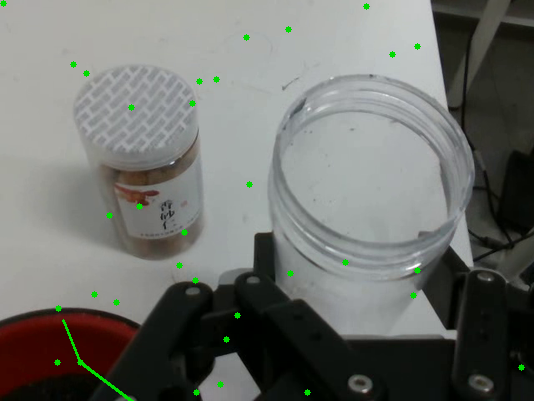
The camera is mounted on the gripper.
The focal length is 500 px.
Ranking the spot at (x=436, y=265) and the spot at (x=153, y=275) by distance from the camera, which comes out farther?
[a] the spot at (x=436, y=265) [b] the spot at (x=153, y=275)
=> b
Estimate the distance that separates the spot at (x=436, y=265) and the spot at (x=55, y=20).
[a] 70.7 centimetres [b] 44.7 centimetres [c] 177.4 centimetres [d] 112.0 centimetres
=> b
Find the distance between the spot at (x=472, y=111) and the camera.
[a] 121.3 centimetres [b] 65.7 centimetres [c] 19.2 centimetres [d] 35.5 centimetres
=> a
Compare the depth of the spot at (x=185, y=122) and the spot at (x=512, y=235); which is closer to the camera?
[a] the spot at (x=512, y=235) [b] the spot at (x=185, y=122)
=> b
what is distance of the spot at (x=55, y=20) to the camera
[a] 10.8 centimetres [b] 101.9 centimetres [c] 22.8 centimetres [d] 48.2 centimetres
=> d
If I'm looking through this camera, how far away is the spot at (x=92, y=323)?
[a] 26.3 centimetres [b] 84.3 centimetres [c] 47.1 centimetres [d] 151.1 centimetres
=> a
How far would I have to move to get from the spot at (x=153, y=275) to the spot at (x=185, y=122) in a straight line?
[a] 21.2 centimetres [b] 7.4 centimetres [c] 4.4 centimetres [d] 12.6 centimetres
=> d
